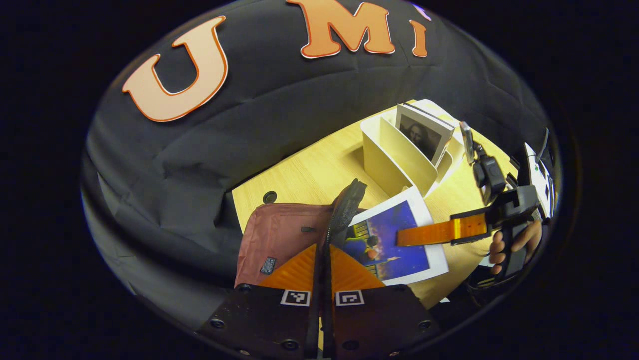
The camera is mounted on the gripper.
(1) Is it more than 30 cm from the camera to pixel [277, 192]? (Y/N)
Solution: Y
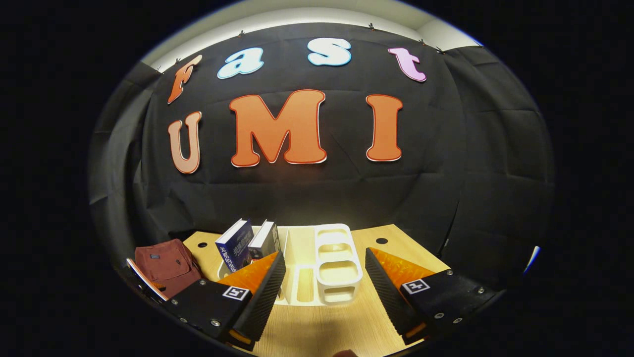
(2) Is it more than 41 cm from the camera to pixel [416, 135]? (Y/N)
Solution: Y
